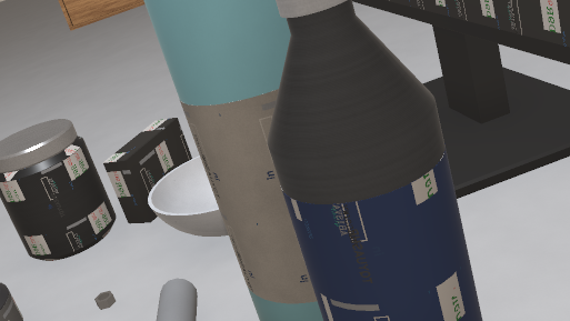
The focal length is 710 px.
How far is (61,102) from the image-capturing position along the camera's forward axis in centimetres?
118.2

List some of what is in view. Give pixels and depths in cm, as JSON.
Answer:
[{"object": "monitor", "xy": [538, 3], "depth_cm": 43.2}, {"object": "bottle", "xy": [373, 210], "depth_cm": 27.7}, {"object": "box", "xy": [146, 166], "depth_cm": 61.9}]

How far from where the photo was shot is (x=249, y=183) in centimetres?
34.7

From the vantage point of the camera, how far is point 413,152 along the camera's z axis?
0.901ft

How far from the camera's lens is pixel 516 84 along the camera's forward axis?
643 mm

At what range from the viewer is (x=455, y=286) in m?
0.30

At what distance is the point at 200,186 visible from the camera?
61.5cm

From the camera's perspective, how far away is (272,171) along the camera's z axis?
0.34m

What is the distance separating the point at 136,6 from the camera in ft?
6.69
